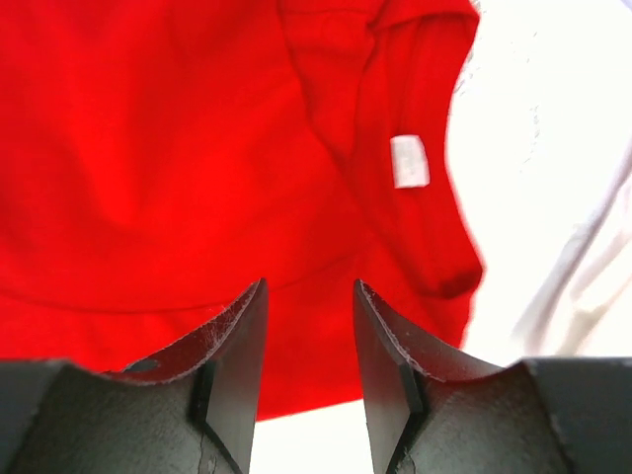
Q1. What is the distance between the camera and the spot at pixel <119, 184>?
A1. 7.0 inches

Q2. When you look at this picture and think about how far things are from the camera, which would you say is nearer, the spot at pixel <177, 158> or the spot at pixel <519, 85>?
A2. the spot at pixel <177, 158>

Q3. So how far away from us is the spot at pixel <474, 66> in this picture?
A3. 8.1 inches

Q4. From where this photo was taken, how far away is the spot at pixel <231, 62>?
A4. 7.1 inches

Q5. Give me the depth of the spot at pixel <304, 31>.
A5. 7.2 inches

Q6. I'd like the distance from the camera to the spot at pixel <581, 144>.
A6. 9.1 inches

